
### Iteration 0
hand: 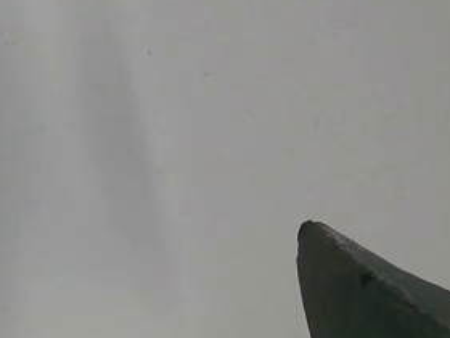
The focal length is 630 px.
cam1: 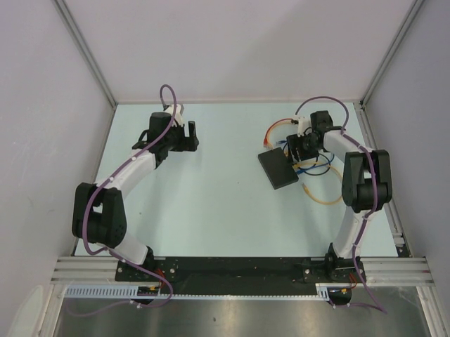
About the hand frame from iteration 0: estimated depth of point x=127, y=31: 282 mm
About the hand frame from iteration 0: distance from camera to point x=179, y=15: 290 mm

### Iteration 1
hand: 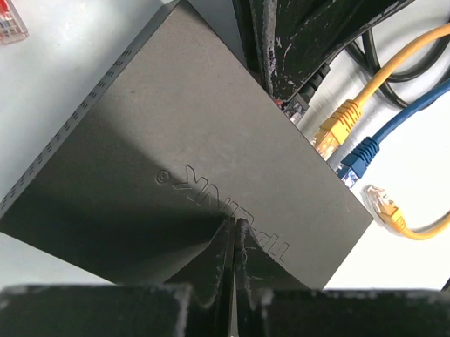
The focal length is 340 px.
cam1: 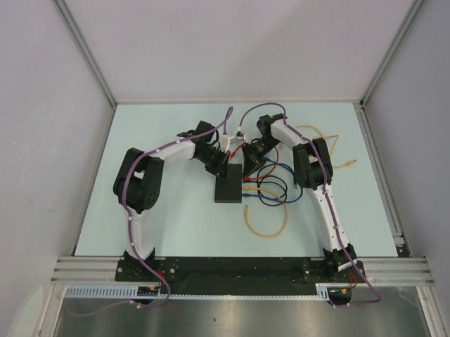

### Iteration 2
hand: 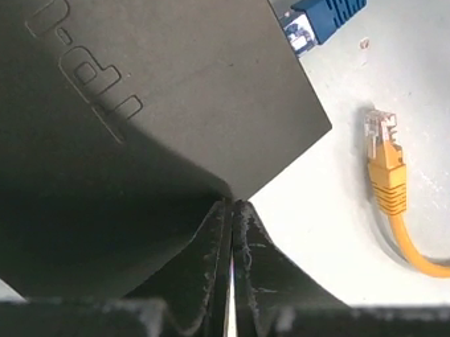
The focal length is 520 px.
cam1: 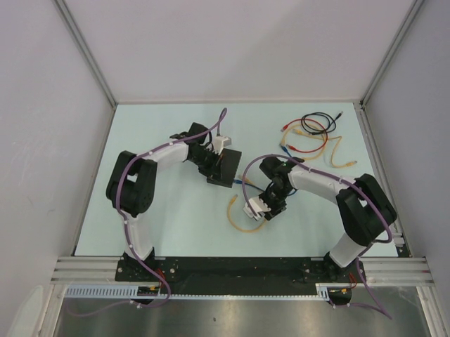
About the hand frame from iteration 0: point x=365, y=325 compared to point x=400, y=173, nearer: Point x=365, y=325
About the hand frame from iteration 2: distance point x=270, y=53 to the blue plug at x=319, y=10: 27 mm
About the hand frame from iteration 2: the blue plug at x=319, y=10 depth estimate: 162 mm
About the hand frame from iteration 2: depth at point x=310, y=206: 209 mm
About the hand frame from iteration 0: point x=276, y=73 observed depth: 302 mm
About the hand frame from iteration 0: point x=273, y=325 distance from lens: 294 mm
